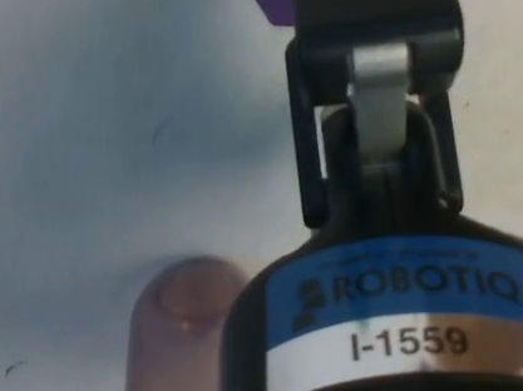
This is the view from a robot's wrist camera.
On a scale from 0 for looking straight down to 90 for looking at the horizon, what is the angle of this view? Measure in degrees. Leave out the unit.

43

